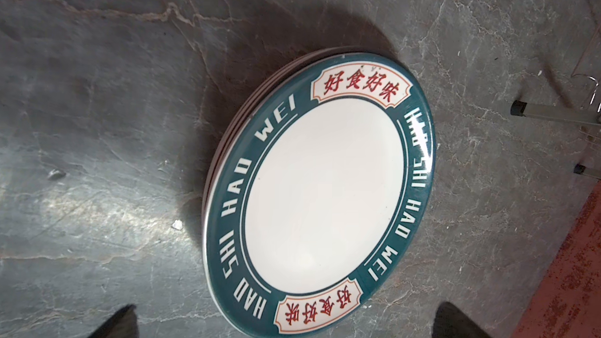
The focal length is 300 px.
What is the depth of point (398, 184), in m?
0.239
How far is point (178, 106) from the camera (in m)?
0.159
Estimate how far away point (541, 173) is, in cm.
45.0
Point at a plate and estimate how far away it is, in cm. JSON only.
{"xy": [317, 197], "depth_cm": 21.8}
